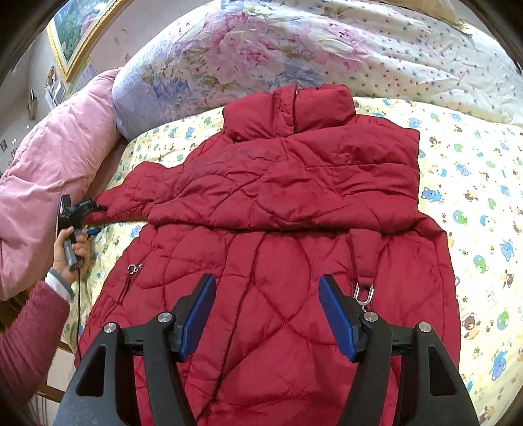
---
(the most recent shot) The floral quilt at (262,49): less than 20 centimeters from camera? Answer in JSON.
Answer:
{"result": false}
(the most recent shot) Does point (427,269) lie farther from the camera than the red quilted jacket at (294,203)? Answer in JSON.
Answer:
{"result": false}
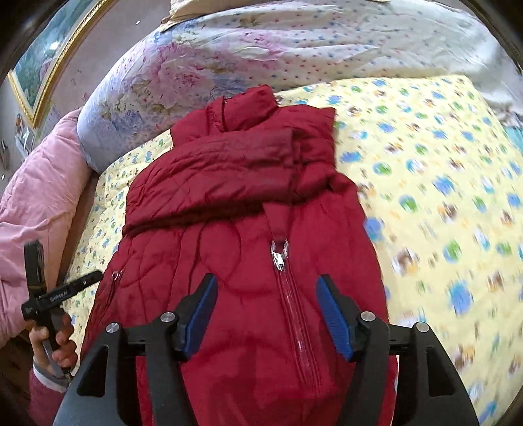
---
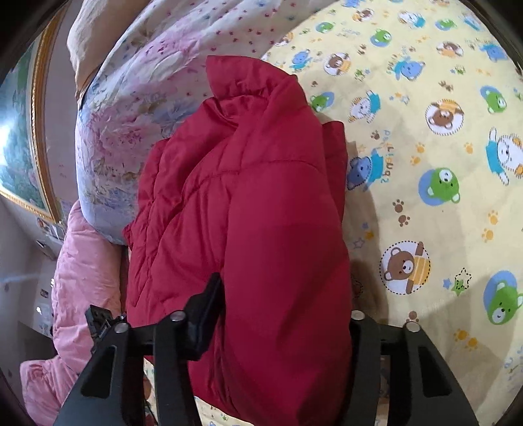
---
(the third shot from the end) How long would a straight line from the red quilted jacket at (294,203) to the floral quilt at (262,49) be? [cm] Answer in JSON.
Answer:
{"result_cm": 36.5}
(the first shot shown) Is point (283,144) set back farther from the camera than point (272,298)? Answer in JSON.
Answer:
{"result": true}
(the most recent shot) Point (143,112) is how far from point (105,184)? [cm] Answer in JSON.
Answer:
{"result_cm": 28.0}
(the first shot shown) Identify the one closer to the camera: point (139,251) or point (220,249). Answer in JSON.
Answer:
{"result": "point (220,249)"}
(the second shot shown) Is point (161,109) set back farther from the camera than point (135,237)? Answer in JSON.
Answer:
{"result": true}
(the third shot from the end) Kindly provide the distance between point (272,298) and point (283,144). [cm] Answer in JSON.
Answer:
{"result_cm": 22.1}
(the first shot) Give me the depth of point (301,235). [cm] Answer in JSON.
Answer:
{"result_cm": 23.1}
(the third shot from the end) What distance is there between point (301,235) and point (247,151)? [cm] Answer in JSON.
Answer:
{"result_cm": 14.5}
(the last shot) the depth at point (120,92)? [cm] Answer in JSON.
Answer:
{"result_cm": 24.6}
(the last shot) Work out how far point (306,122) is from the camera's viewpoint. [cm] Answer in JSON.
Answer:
{"result_cm": 11.5}
